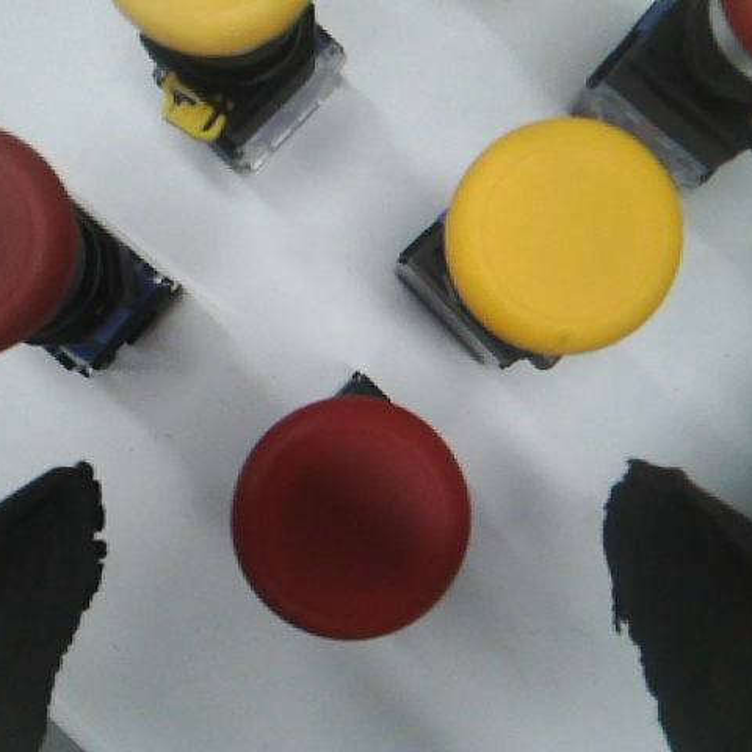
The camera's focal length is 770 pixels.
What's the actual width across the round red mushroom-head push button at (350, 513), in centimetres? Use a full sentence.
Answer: The width across the round red mushroom-head push button at (350, 513) works out to 3.8 centimetres.
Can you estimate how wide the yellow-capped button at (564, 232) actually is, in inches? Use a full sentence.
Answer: The breadth of the yellow-capped button at (564, 232) is about 1.5 inches.
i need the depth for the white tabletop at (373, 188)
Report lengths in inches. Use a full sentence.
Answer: Measured from the camera, the white tabletop at (373, 188) is 7.8 inches away.
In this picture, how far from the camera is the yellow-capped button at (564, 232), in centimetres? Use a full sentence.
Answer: From where the picture was taken, the yellow-capped button at (564, 232) is about 12.4 centimetres away.
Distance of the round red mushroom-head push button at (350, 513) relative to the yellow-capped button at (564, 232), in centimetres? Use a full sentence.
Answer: As the crow flies, the yellow-capped button at (564, 232) to the round red mushroom-head push button at (350, 513) is 5.6 centimetres.
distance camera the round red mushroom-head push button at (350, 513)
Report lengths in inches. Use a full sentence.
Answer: Measured from the camera, the round red mushroom-head push button at (350, 513) is 4.8 inches away.
